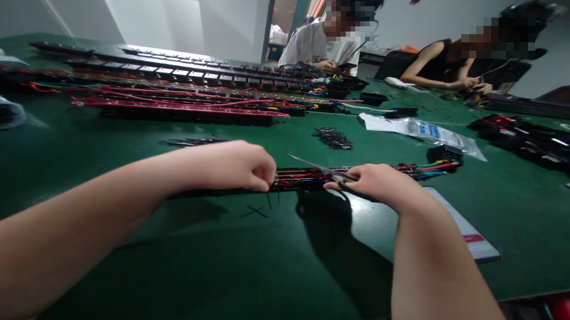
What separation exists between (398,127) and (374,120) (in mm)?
83

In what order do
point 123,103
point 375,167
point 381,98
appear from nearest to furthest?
1. point 375,167
2. point 123,103
3. point 381,98

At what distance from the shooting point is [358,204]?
1.076 ft

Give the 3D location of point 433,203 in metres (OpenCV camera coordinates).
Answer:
(0.168, 0.066, 0.206)

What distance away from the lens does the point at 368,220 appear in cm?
30.6

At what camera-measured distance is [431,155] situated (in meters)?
0.508

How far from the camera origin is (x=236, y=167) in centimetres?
15.6

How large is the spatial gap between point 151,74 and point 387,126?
0.877m

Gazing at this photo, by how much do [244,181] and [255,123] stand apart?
0.341 m

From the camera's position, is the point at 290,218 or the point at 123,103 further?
the point at 123,103

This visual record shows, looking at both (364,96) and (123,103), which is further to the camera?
(364,96)

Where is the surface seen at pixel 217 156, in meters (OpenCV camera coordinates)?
(-0.060, -0.004, 0.143)

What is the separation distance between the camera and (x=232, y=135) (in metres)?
0.413

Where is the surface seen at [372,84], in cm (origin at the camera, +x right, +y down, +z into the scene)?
(55.2, -64.6, 109.3)

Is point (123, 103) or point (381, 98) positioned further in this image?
point (381, 98)

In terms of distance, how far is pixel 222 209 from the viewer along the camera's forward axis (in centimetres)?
26.4

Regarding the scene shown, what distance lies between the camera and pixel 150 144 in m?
0.328

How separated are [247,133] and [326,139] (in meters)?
0.219

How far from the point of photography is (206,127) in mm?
421

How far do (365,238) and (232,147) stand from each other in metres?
0.285

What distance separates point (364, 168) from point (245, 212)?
20.9 centimetres

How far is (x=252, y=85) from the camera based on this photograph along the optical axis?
0.633 m

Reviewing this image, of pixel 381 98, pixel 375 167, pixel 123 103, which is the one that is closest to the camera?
pixel 375 167
